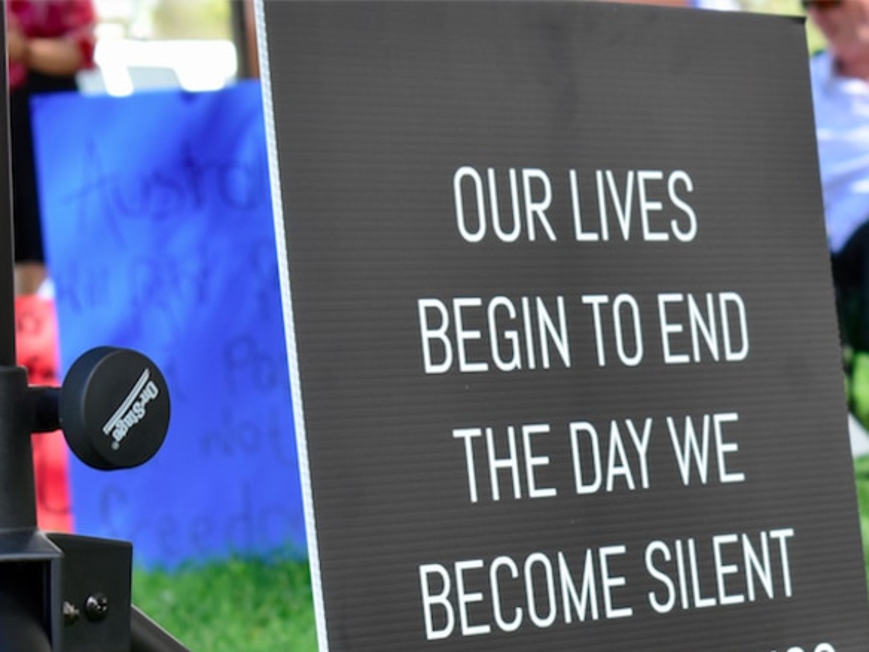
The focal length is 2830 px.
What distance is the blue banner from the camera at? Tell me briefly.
The blue banner sits 4.90m from the camera.
